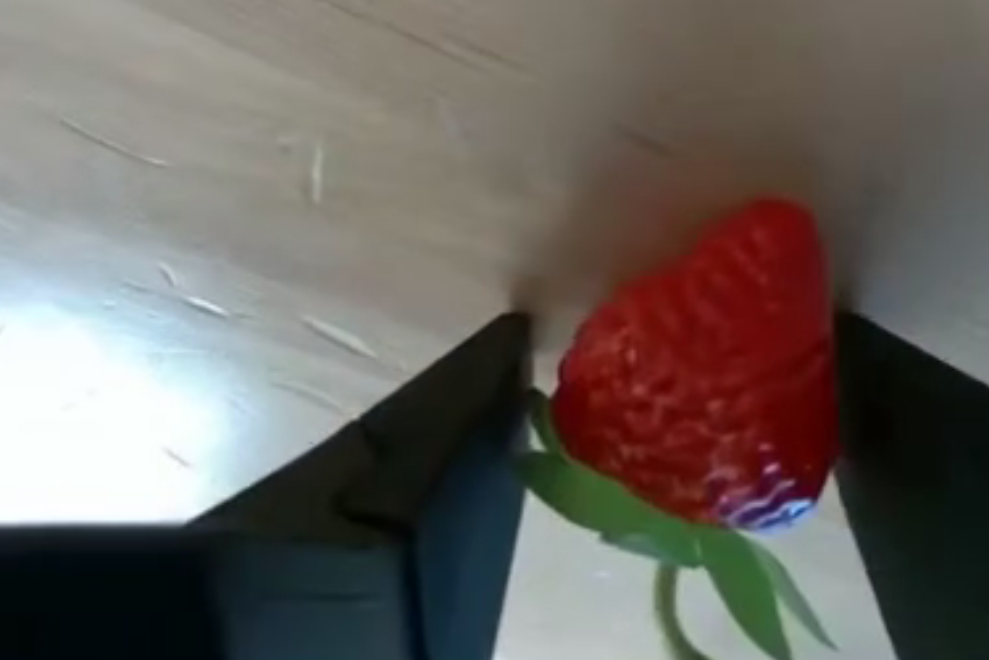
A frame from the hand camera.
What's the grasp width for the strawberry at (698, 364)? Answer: It measures about 2.9cm.
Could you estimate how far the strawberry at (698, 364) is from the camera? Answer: About 8.6cm from the camera.
